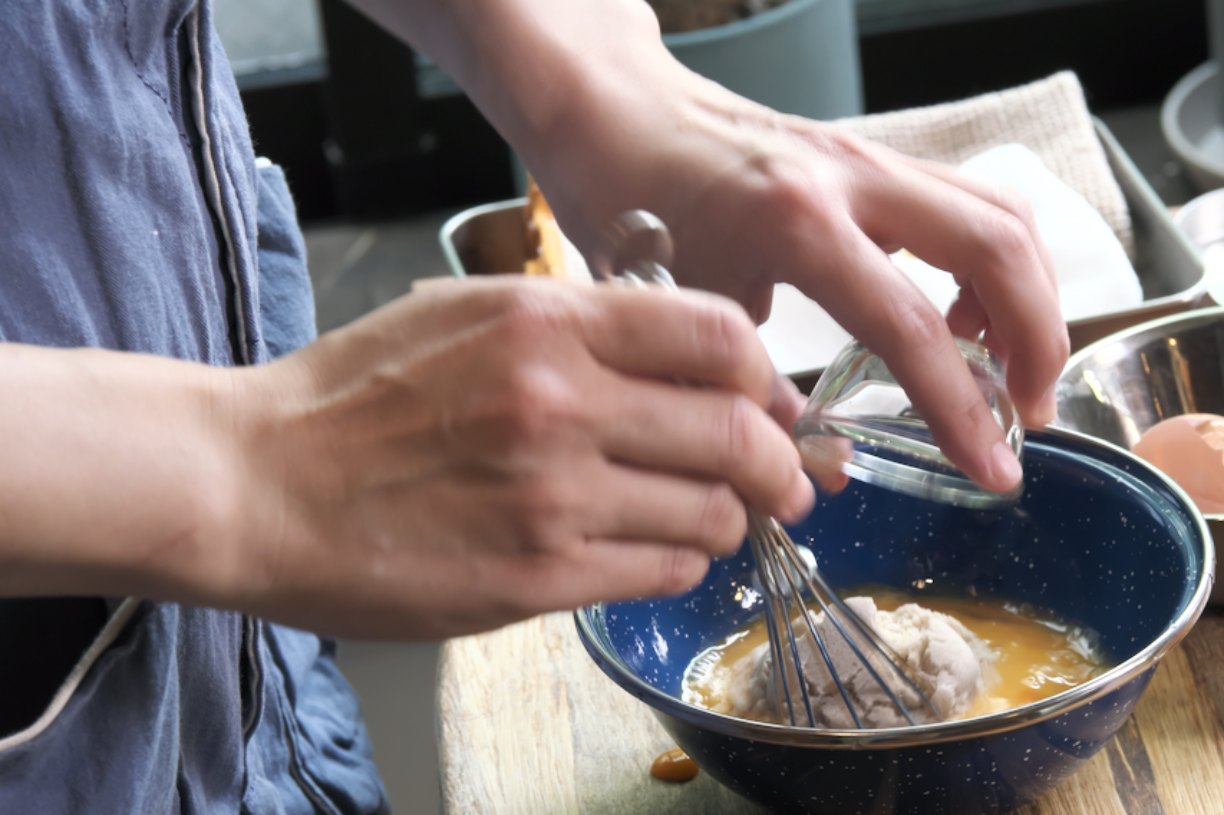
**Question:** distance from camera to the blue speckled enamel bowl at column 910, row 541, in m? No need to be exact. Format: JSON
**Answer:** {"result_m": 0.86}

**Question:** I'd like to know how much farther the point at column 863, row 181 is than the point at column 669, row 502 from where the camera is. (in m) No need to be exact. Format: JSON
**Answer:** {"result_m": 0.11}

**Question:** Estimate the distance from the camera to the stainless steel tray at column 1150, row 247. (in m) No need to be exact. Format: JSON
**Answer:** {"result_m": 1.02}

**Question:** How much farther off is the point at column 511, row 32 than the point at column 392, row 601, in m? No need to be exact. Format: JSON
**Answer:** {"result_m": 0.14}

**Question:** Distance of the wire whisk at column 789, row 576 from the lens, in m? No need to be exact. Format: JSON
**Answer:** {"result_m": 0.77}

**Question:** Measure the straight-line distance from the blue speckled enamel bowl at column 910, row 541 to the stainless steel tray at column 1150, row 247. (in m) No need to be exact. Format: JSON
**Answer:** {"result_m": 0.21}

